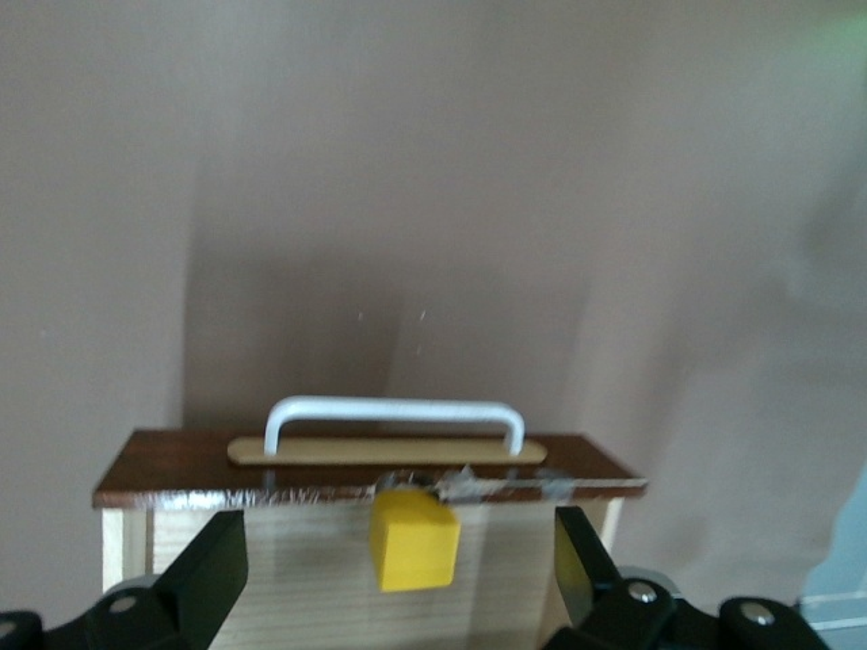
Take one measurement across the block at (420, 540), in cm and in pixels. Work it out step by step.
True span: about 5.8 cm
Endpoints: (369, 540), (458, 540)
Span in pixels = 458 - 369 = 89 px
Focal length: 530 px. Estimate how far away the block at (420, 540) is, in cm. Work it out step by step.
Distance from the camera = focal length * true span / span in pixels = 530 * 5.8 / 89 = 34.5 cm
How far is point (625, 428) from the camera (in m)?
0.568
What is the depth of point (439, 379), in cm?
48.8
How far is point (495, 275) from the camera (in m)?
0.471
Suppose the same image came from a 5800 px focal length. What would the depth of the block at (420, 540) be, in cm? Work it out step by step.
Distance from the camera = focal length * true span / span in pixels = 5800 * 5.8 / 89 = 378.0 cm
